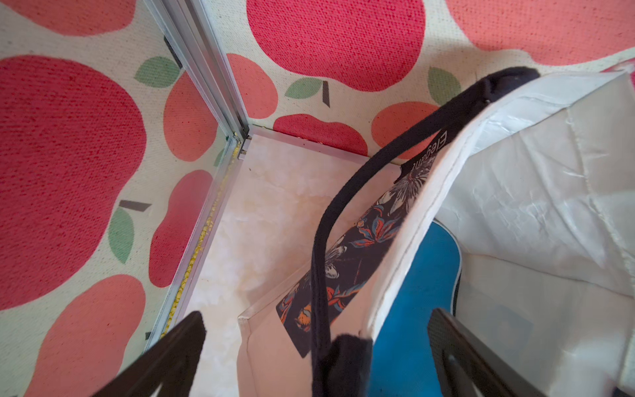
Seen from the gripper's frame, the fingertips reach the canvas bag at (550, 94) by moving 16.2 centimeters to the right, 7.7 centimeters up and 10.2 centimeters forward.
